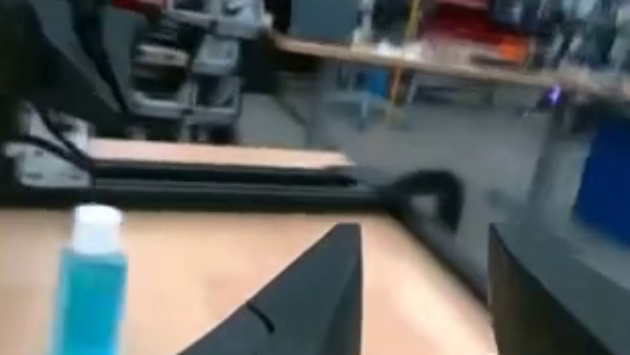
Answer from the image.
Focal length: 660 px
[request] Find the depth of point 614,133.
[reply] 306 cm
[request] How distant is point 614,133 from point 602,5?
[reply] 231 cm
[request] Compared with point 345,182, is point 602,5 farther from the camera? Return a boolean.
[reply] true
[request] How far off is point 598,86 from whoever took this picture?
[reply] 269 cm
[request] From where this photo was taken, how far away is point 86,92?
[reply] 34 cm
[request] From where this photo was taken, how far away is point 155,82?
[reply] 42 cm
